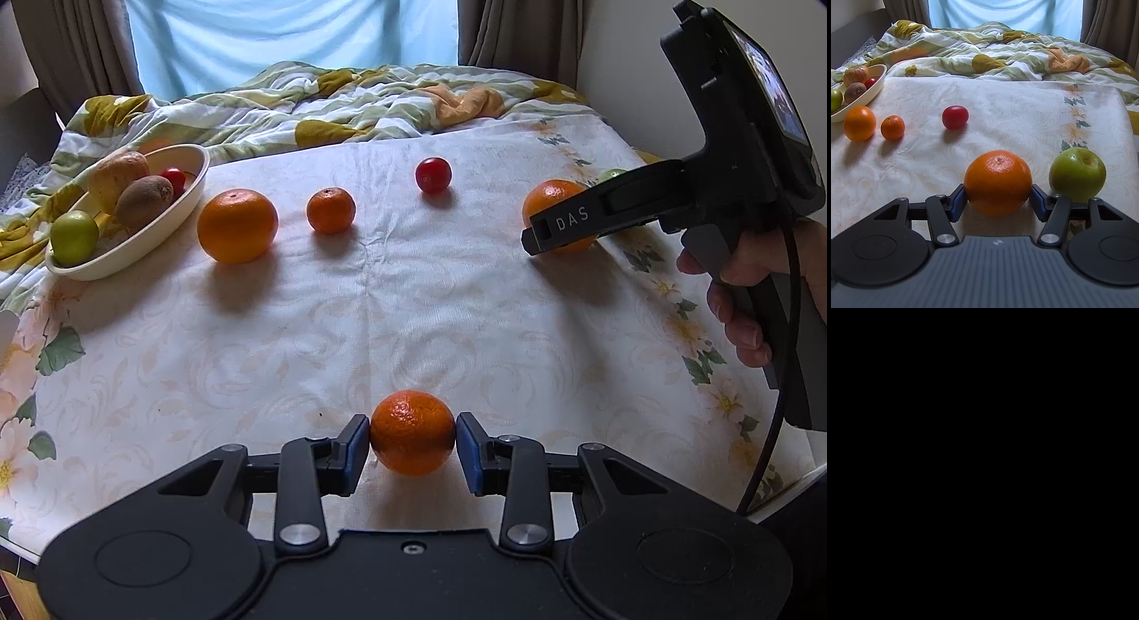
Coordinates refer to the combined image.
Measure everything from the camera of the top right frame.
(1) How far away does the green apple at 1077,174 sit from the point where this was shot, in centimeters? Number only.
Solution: 12.5
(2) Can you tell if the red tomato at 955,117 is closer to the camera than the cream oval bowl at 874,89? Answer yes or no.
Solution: yes
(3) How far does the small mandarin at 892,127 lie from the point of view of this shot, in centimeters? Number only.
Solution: 20.6
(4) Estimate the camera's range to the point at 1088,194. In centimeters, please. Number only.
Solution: 12.5
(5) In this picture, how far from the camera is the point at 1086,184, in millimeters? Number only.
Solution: 122
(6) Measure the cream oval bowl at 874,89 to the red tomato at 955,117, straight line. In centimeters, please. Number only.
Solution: 20.8
